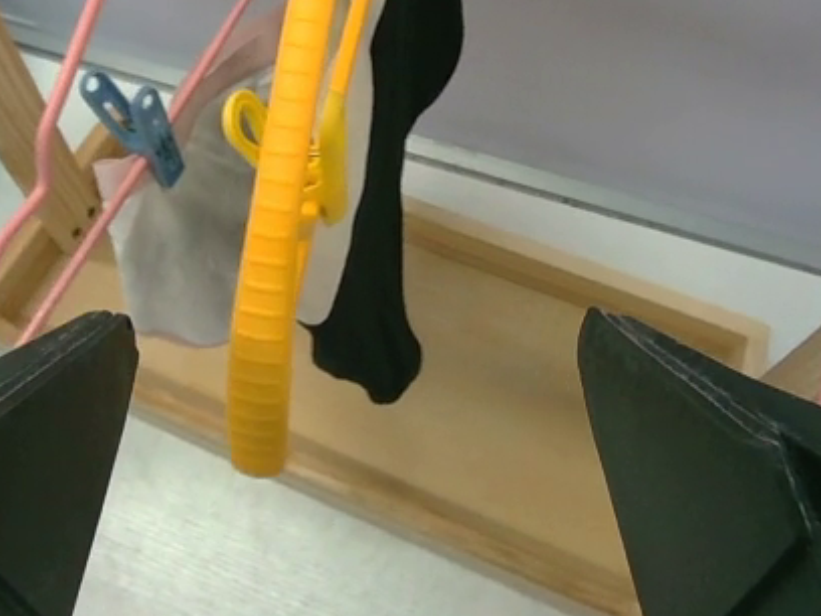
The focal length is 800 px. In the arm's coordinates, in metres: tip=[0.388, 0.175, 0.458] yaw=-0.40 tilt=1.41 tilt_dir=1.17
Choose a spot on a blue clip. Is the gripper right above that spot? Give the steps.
Blue clip: pixel (135, 121)
Where the gripper would land: (352, 586)
Offset right in the picture ≈ -0.078 m
Offset up in the picture ≈ 0.119 m
Picture right, in the arm's axes = (cos(yaw), sin(yaw)) = (cos(-0.40), sin(-0.40)) = (0.921, -0.389)
Picture up, in the arm's axes = (-sin(yaw), cos(yaw)) = (0.389, 0.921)
Move = offset right × picture right + offset up × picture up = -0.078 × (0.921, -0.389) + 0.119 × (0.389, 0.921) = (-0.026, 0.140) m
Goal = tip + move = (0.388, 0.175) + (-0.026, 0.140) = (0.362, 0.315) m
Length of the move = √((-0.026)² + 0.140²) = 0.142 m
Lined up (within 0.02 m)? 0.142 ≥ 0.02, so no
